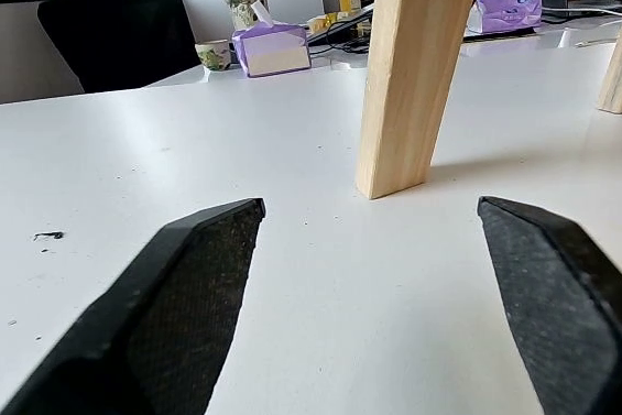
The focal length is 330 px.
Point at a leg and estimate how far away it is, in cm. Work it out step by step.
Location: (418, 20)
Opposite edges: (371, 44), (457, 53)
Span in pixels = √((457 − 371)² + (53 − 44)²) = 86 px
Actual span ≈ 3.9 cm
Distance from the camera = focal length × actual span ÷ span in pixels = 330 × 3.9 ÷ 86 = 15.0 cm
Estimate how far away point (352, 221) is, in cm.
16.7
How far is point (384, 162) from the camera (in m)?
0.175
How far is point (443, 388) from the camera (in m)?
0.095
